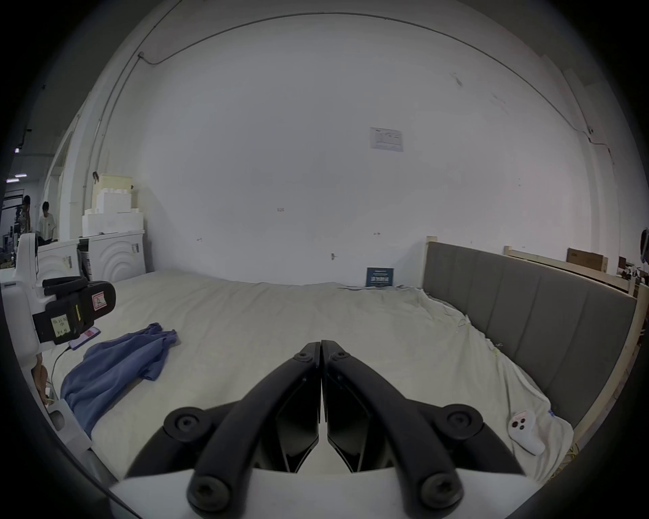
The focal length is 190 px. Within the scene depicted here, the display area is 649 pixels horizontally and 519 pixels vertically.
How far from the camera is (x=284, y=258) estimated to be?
1.218 m

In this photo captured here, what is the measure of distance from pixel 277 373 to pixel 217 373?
46.1cm

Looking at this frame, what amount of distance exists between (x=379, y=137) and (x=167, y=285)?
163.0 centimetres

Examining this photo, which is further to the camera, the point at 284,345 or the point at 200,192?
the point at 200,192

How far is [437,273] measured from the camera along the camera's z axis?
2.962 ft

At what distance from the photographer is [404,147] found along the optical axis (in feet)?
3.462

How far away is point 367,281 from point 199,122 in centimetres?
179.7

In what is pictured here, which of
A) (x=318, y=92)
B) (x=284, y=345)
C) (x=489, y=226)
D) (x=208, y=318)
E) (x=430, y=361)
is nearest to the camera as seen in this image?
(x=430, y=361)

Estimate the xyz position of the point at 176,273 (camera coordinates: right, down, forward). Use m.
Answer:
(-1.111, 0.100, 1.157)

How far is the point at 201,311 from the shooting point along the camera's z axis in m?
0.675

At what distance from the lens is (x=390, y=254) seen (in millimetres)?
1179

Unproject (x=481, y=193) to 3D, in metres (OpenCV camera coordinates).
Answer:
(1.165, -0.499, 1.060)

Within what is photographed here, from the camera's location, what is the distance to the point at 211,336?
52.7cm

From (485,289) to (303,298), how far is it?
31.40 inches

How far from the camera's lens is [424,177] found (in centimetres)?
108.2

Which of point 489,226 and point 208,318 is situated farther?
point 489,226

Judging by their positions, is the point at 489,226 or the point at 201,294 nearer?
the point at 201,294

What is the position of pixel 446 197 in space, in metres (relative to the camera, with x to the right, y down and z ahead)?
(0.830, -0.426, 1.093)

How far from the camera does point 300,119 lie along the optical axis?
105.6 centimetres

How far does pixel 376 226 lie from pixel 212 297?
1012 millimetres

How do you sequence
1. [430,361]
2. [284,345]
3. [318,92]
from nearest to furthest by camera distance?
[430,361], [284,345], [318,92]

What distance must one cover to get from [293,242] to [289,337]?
2.376ft

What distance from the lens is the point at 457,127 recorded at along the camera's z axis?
977 mm
